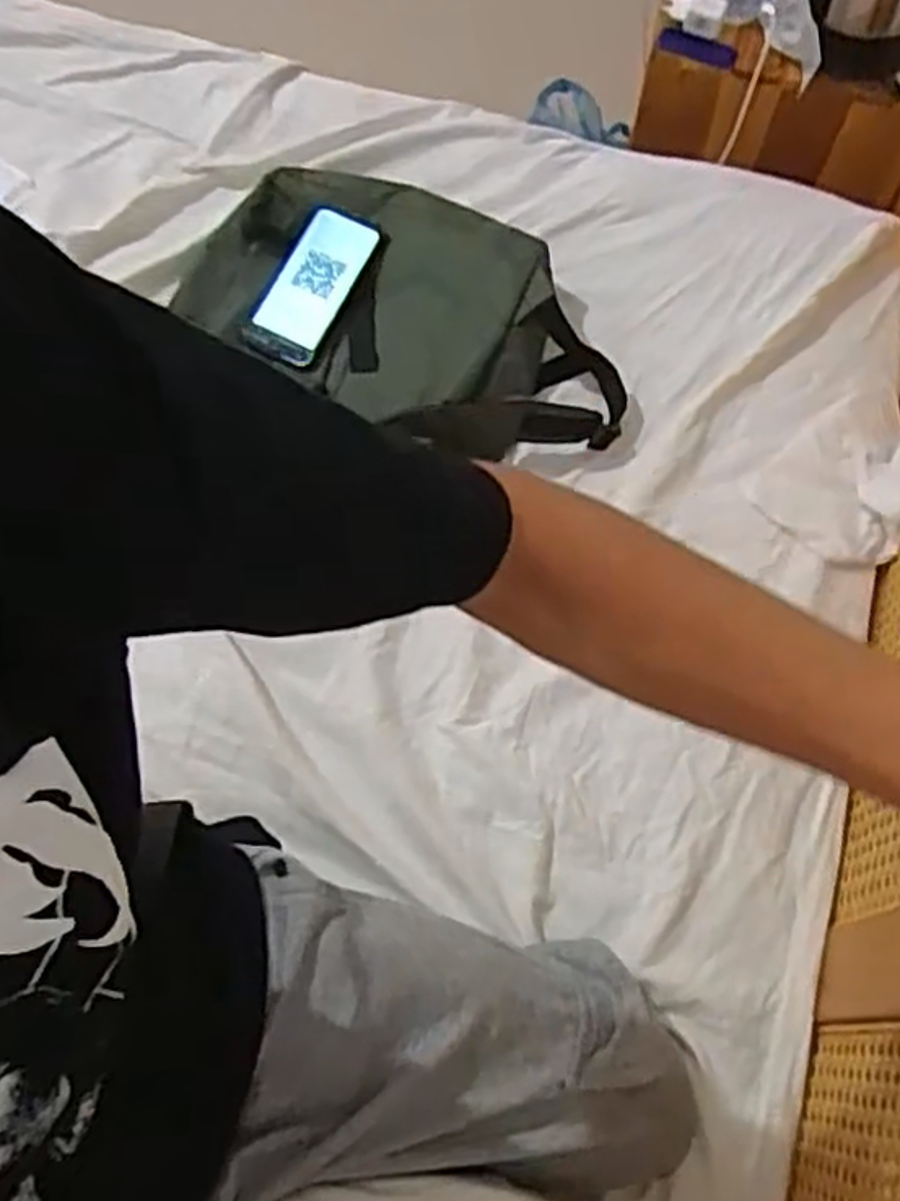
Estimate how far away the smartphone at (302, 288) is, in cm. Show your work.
Edge pixels: (351, 214), (268, 360)
Real span across the view: about 16.3 cm
Span in the image = sqrt((351 - 268)^2 + (360 - 214)^2) = 168 px
Focal length: about 1010 px
Depth = focal length * real span / span in the image = 1010 * 16.3 / 168 = 98.0 cm
